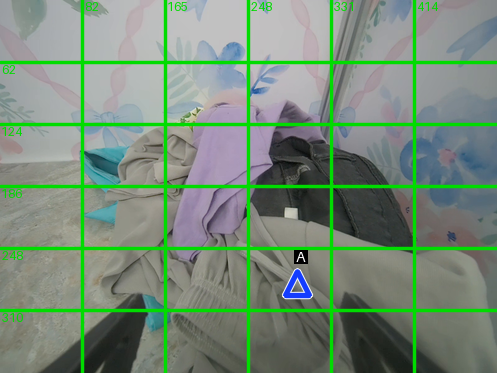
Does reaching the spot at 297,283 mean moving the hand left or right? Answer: right
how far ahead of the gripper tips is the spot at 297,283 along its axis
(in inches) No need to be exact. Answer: 2 inches
